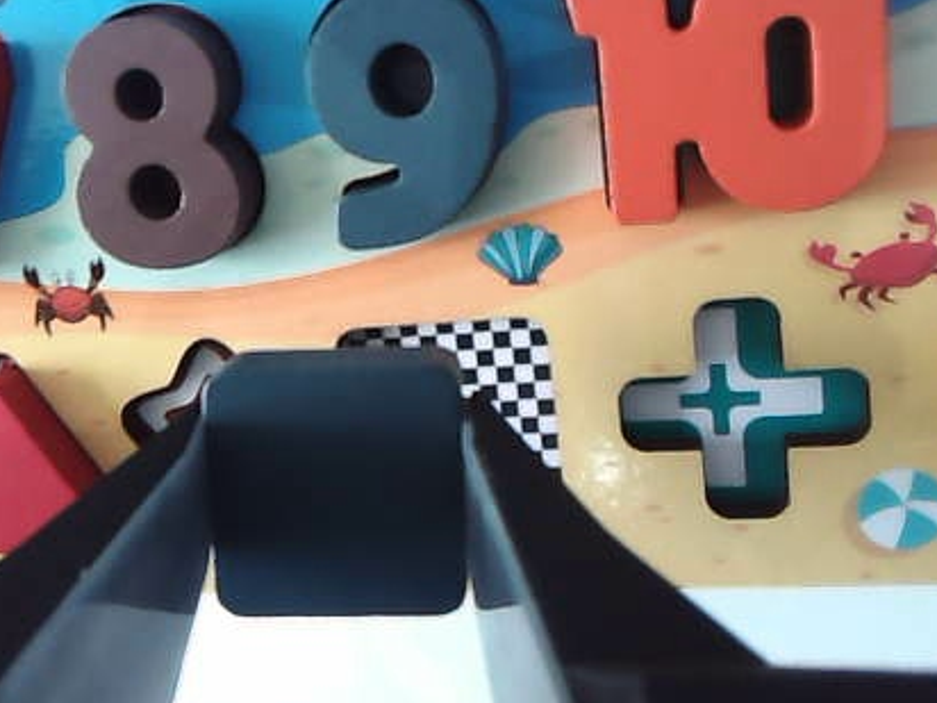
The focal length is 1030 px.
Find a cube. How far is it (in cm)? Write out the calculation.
Location: (337, 478)
Endpoints: (332, 352), (338, 616)
Apparent size = √((338 - 332)² + (616 - 352)²) = 264 px
Actual size ≈ 3.1 cm
Distance = focal length · actual size / apparent size = 1030 · 3.1 / 264 = 12.1 cm
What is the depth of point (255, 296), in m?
0.168
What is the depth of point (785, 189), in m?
0.142
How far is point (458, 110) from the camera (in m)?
0.148
